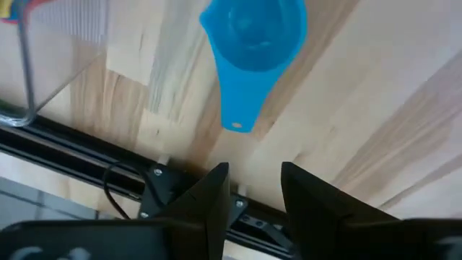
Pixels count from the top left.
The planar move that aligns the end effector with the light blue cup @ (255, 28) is 0.7 centimeters to the right and 6.9 centimeters up.
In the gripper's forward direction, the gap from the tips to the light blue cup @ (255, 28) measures 9.6 centimeters.
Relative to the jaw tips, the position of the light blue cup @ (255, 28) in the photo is higher.
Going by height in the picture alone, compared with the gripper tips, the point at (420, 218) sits lower.
